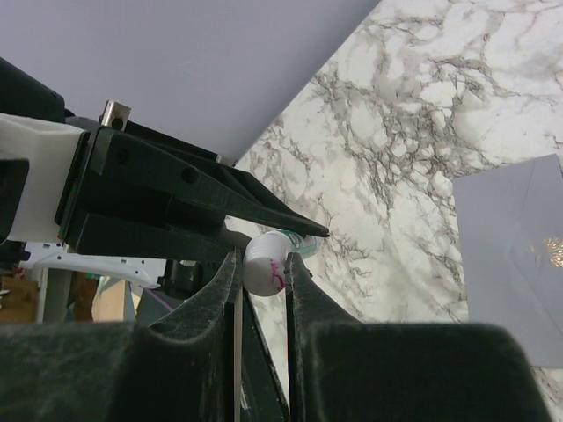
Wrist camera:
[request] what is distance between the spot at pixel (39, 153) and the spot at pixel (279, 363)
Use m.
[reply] ~0.480 m
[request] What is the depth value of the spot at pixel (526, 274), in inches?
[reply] Close to 14.2 in.
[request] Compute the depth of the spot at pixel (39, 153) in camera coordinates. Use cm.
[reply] That's 15.5 cm.
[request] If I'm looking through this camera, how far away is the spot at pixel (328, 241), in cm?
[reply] That's 55.4 cm.
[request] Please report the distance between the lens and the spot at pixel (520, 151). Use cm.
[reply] It's roughly 40.6 cm from the lens.
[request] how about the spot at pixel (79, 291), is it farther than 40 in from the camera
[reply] yes
